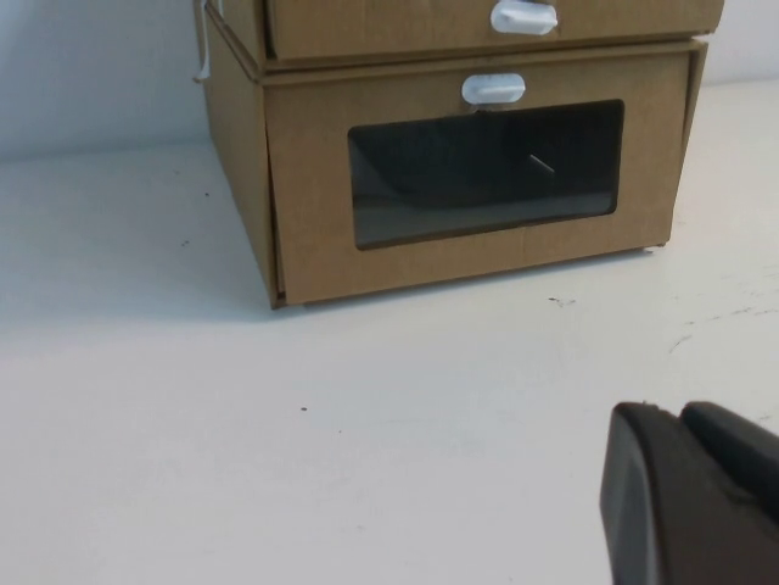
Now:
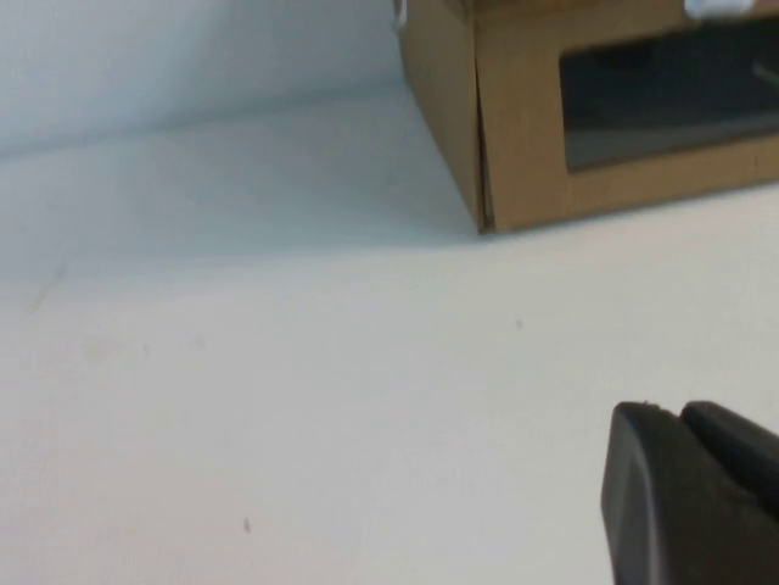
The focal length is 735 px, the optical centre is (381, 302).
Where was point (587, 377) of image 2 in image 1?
[363, 457]
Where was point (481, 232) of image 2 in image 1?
[274, 306]
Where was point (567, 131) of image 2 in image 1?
[356, 208]
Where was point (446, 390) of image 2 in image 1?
[216, 474]
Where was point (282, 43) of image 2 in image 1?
[76, 87]
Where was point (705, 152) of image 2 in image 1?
[485, 236]
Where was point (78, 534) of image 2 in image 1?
out of view
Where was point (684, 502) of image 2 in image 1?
on the gripper
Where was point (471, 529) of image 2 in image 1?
out of view
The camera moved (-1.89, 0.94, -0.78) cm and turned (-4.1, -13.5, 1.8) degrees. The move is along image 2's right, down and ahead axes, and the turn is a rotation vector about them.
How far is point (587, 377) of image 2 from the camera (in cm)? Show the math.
Match in image 1: (363, 457)
Lens distortion: small
Without the rotation = (363, 457) rotated by (4.1, 13.5, -1.8) degrees = (542, 403)
Shift in x = 542 - 587 = -45 px
Pixels from centre = 542 - 381 = 161 px
Depth = (focal length * move right - pixels from centre * move ahead) / shift = (735 * (-1.89) - 161 * (-0.78)) / (-45) = (-1389.15 - (-125.58)) / (-45) = -1263.57 / (-45) = 28.1 cm
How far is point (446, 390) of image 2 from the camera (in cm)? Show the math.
Match in image 1: (216, 474)
Lens distortion: small
Without the rotation = (216, 474) rotated by (4.1, 13.5, -1.8) degrees = (397, 418)
Shift in x = 397 - 446 = -49 px
Pixels from centre = 397 - 381 = 16 px
Depth = (focal length * move right - pixels from centre * move ahead) / shift = (735 * (-1.89) - 16 * (-0.78)) / (-49) = (-1389.15 - (-12.48)) / (-49) = -1376.67 / (-49) = 28.1 cm
